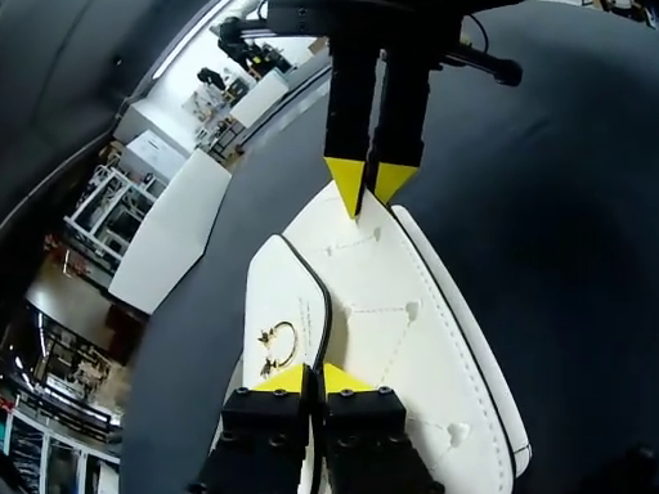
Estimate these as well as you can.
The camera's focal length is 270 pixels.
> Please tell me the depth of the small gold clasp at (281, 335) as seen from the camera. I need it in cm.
15.0 cm
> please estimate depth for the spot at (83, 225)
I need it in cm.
252.6 cm
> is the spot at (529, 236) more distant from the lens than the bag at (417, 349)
yep
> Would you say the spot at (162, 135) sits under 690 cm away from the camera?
yep
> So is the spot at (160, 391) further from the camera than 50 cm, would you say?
nope
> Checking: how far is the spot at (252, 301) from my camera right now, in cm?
19.2 cm
